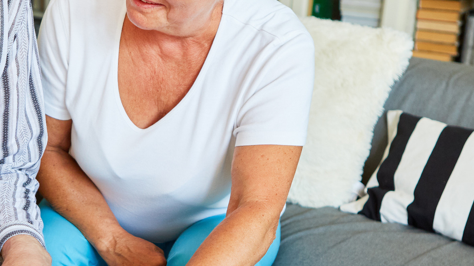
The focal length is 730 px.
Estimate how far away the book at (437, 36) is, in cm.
289.3
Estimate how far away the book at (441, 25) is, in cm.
287.1
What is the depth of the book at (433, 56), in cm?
292.0
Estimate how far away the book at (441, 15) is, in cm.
286.1
